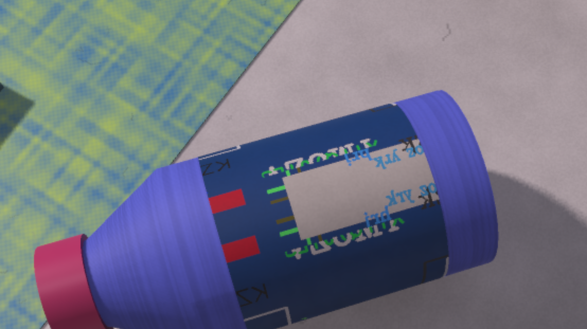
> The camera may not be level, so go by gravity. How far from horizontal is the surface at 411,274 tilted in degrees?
76
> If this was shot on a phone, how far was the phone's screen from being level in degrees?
24
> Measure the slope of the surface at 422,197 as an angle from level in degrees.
25
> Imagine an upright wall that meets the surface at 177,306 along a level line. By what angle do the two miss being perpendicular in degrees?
55
